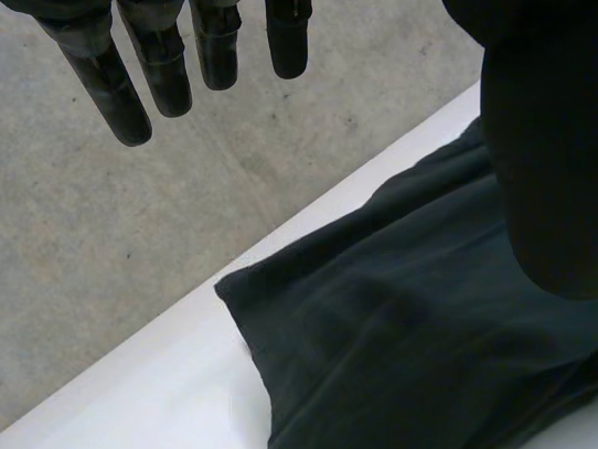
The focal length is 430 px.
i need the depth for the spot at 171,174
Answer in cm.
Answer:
Somewhere near 65.5 cm.
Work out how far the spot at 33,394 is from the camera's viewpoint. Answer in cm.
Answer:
Roughly 60.4 cm.
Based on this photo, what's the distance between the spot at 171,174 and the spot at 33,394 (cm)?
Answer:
Just about 37.0 cm.
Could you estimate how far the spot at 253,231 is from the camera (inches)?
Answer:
Its depth is about 27.7 in.
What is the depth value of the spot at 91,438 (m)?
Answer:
Somewhere near 0.397 m.
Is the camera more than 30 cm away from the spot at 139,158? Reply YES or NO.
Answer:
YES.
